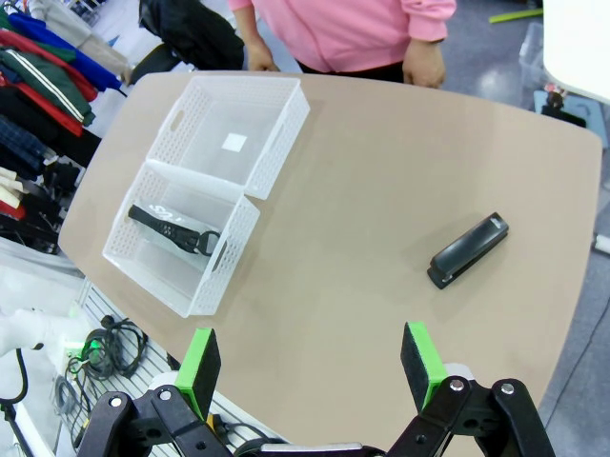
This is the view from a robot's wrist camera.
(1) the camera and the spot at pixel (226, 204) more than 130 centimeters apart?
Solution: Nope
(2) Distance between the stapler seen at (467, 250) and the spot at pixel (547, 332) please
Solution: About 16 centimeters
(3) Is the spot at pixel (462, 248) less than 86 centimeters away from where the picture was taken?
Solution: Yep
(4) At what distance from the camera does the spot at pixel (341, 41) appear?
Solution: About 64 centimeters
